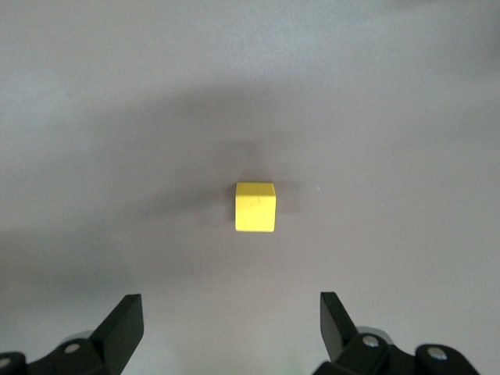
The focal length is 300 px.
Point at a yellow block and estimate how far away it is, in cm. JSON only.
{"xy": [255, 197], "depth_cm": 37.9}
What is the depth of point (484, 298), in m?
0.499
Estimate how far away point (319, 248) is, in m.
0.461
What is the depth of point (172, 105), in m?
0.380
